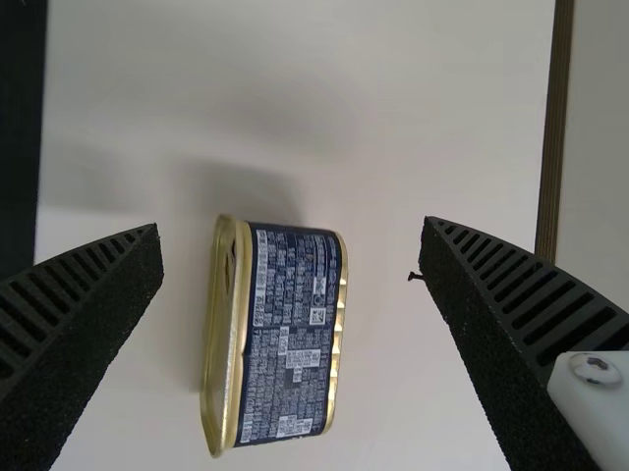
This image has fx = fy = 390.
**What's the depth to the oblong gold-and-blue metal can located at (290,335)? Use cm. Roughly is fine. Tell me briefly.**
The oblong gold-and-blue metal can located at (290,335) lies at roughly 15 cm from the camera.

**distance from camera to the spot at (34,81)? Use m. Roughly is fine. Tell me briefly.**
The spot at (34,81) has a depth from the camera of 0.16 m.

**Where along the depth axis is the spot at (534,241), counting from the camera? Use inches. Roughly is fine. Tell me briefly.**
The distance from the camera to the spot at (534,241) is 11 in.

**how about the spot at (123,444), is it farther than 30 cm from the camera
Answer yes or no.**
no

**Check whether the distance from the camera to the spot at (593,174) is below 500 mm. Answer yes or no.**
yes

